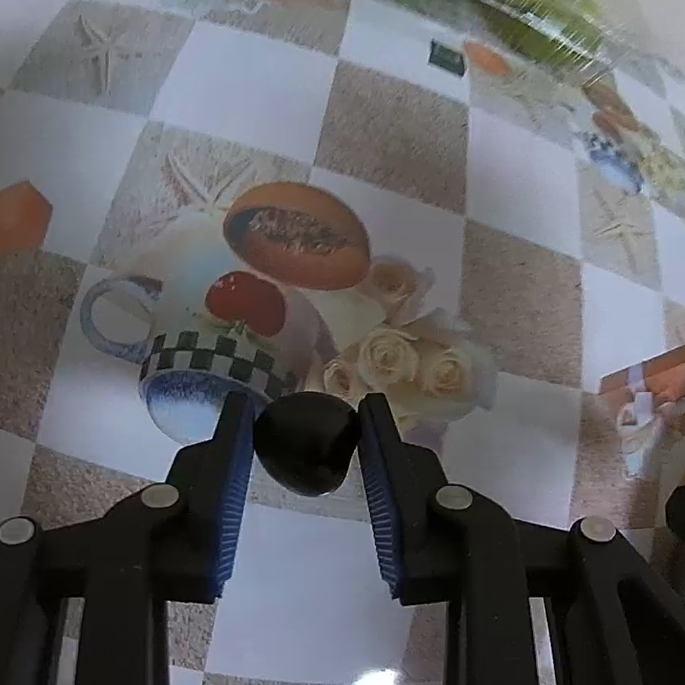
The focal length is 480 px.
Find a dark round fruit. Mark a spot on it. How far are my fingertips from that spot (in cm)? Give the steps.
Where the fingertips would meet: pixel (299, 404), depth ≈ 13.1 cm
Dark round fruit: pixel (306, 436), depth ≈ 11.0 cm
Ahead = object depth − fingertip depth = 11.0 − 13.1 = -2.1 cm
Right of the fingertips ≈ 0.2 cm
Down from the fingertips ≈ 0.3 cm
Straight-line distance = √(ahead² + right² + down²) = √((-2.1)² + 0.2² + 0.3²) = 2.1 cm
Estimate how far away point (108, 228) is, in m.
0.157
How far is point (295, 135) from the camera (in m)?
0.186
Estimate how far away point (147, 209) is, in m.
0.163
